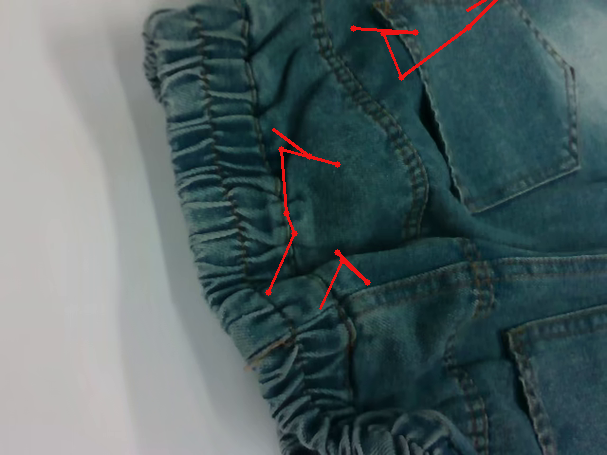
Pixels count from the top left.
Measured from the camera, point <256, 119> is 23.0 cm away.
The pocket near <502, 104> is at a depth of 31.9 cm.
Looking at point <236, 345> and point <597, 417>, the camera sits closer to point <236, 345>.
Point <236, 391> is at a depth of 21.0 cm.
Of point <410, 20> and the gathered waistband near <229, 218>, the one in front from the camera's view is the gathered waistband near <229, 218>.
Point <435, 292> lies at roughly 24.1 cm from the camera.
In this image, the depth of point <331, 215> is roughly 23.0 cm.
